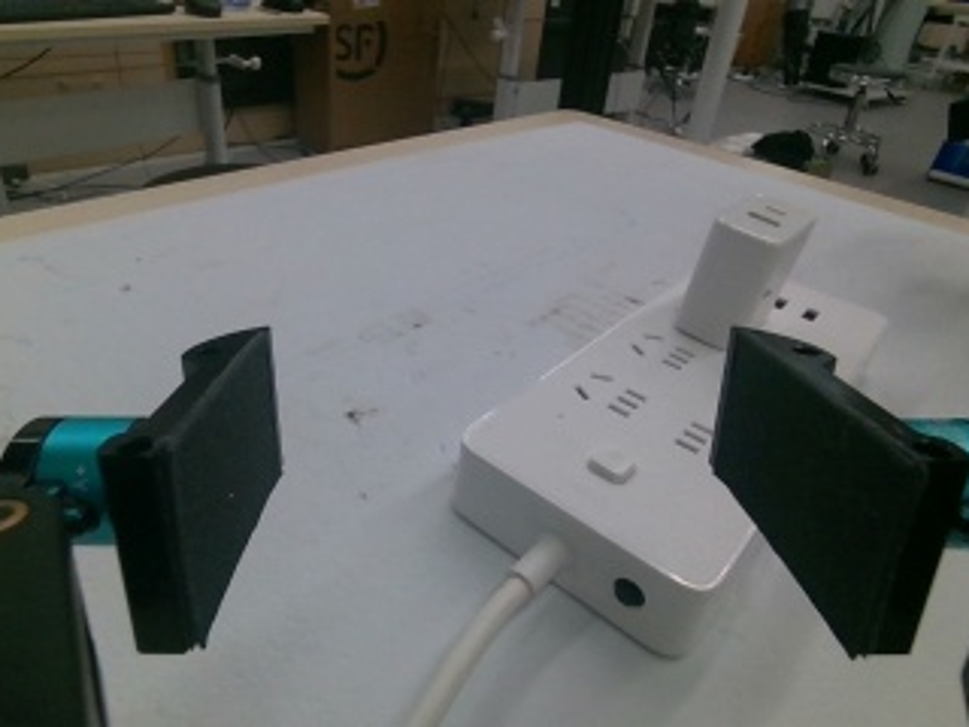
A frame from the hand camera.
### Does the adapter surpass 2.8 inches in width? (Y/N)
N

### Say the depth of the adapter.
9.8 inches.

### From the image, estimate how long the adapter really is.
It's about 2.5 inches long.

